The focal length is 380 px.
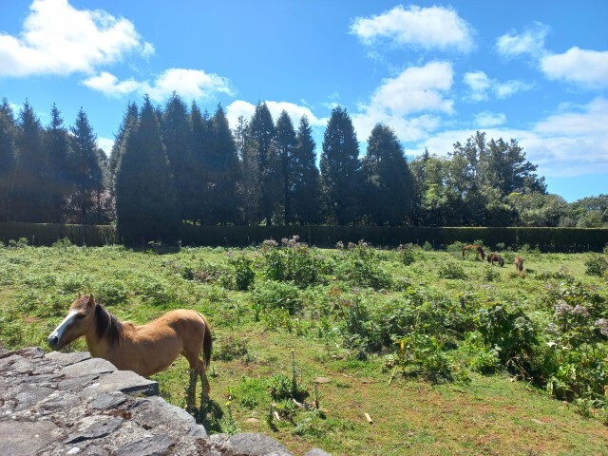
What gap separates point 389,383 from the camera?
5793 millimetres

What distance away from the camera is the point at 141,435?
2502 millimetres

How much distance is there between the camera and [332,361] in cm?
661

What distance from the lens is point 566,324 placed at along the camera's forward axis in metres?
6.80

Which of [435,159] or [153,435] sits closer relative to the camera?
[153,435]

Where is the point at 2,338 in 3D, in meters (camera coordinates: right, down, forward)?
(-5.24, 1.92, 6.68)

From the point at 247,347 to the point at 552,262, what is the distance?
21.1 m

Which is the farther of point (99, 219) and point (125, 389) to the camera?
point (99, 219)

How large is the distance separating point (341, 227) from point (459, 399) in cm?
2907

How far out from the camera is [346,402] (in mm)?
5219

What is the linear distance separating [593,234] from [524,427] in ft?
118

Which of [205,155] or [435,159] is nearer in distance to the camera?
[205,155]

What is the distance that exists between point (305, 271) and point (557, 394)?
310 inches

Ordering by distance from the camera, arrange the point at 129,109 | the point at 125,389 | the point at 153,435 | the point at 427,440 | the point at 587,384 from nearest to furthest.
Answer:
the point at 153,435, the point at 125,389, the point at 427,440, the point at 587,384, the point at 129,109

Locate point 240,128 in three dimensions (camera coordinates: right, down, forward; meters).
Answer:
(-7.56, -11.89, 46.00)

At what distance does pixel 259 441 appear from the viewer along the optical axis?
2498 mm

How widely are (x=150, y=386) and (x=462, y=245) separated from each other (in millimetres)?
27860

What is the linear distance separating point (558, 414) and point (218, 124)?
37028 mm

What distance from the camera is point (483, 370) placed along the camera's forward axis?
20.3 ft

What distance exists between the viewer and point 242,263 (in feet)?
40.7

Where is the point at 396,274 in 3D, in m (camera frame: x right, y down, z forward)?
(3.47, 1.73, 14.40)

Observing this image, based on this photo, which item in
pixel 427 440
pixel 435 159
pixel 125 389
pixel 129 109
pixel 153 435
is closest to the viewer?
pixel 153 435

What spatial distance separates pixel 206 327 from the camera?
5.71 metres
